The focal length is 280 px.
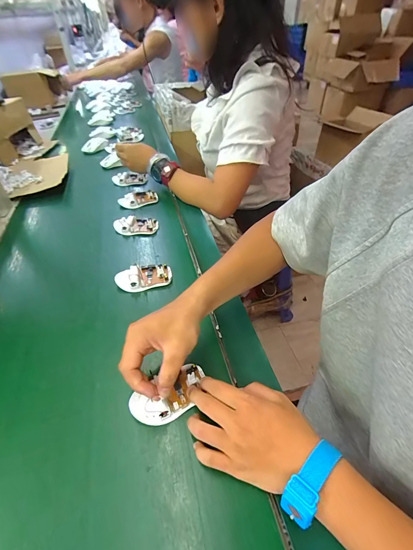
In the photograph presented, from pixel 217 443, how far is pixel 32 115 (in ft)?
5.585

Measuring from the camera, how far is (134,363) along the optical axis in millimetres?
298

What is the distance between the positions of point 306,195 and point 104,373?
1.219 feet

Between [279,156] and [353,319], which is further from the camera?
[279,156]

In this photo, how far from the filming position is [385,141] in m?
0.260

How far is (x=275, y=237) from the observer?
0.406 m

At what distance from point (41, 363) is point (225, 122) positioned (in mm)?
613

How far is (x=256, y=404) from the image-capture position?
0.289 metres

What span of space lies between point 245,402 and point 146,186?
69.4 cm

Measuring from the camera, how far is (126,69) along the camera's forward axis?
1.617 m

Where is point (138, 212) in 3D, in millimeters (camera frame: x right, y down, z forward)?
(-161, -147, 677)

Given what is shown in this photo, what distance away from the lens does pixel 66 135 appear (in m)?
1.168

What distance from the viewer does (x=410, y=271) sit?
0.748 feet

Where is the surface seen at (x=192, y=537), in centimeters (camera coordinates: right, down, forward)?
(-1.3, 24.3, 25.8)

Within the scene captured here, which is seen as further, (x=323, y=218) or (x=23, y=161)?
(x=23, y=161)

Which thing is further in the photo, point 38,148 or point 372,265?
point 38,148

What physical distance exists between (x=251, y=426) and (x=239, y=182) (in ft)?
1.665

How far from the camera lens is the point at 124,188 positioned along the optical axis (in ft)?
2.683

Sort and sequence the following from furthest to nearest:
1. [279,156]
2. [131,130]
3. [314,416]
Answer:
[131,130], [279,156], [314,416]

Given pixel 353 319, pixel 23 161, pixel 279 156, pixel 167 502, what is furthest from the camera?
pixel 23 161

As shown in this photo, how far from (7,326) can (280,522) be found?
501 millimetres

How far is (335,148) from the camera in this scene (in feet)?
5.076

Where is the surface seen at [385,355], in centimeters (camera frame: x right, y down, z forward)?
(16.5, 7.5, 26.4)
